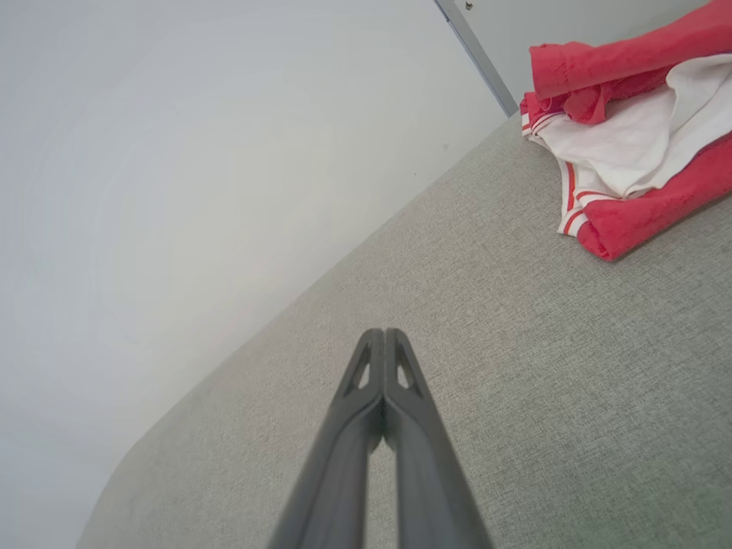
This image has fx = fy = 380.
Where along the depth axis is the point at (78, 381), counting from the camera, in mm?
728 mm, roughly.
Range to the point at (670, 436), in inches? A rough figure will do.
About 5 in.
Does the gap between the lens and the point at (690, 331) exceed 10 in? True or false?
False
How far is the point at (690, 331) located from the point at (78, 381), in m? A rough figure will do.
Looks like 0.93 m.
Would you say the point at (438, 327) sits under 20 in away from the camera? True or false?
True
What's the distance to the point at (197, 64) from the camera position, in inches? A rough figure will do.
22 in or so.
